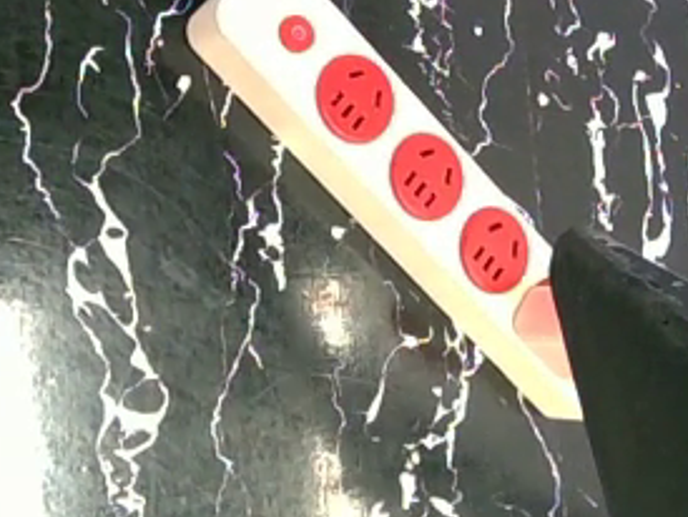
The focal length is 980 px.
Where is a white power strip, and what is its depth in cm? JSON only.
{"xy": [277, 41], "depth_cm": 38.0}
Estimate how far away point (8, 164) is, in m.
0.35
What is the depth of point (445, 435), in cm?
42.3
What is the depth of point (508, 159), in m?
0.46
